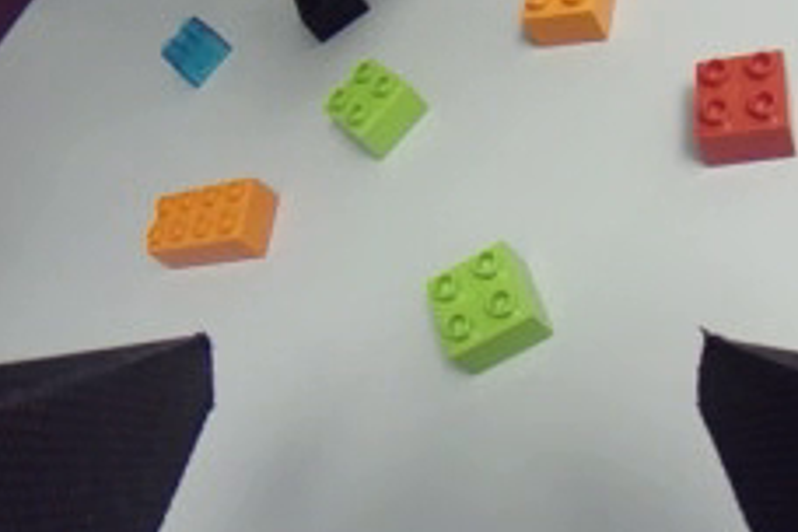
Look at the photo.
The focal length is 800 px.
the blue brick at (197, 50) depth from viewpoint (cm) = 43.7
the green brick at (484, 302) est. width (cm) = 3.3
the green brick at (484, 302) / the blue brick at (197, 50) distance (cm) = 26.6
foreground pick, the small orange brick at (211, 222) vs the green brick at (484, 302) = green brick
